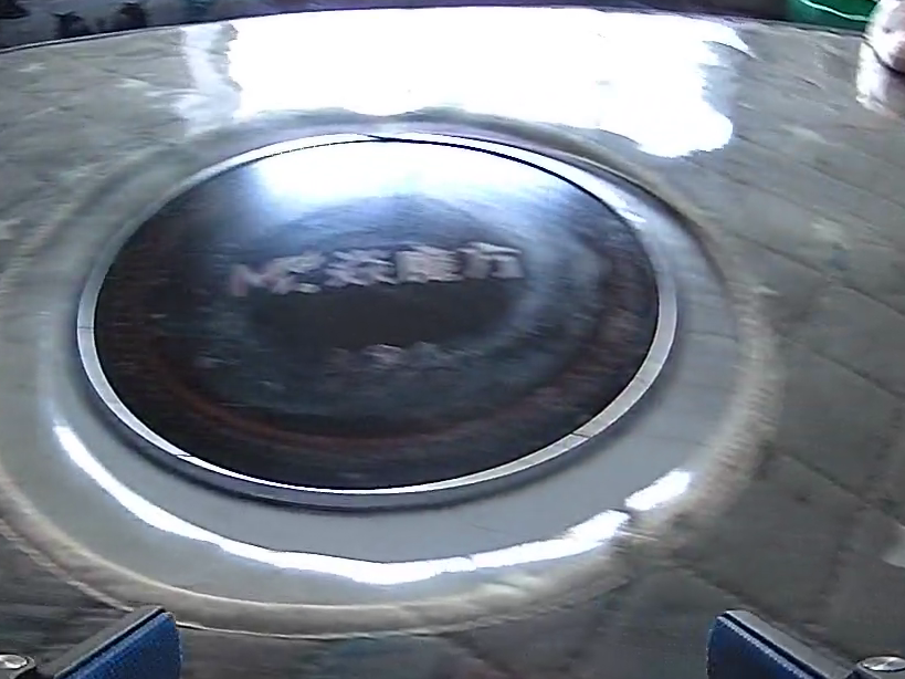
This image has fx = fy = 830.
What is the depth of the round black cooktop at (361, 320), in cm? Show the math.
True size ≈ 22.3 cm
Edge pixels: (79, 326), (673, 315)
Size in the image = √((673 - 79)² + (326 - 315)²) = 594 px
Distance = focal length × true size / size in the image = 830 × 22.3 / 594 = 31.2 cm
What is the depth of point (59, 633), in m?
0.195
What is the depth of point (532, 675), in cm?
19.3
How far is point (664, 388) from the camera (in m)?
0.272
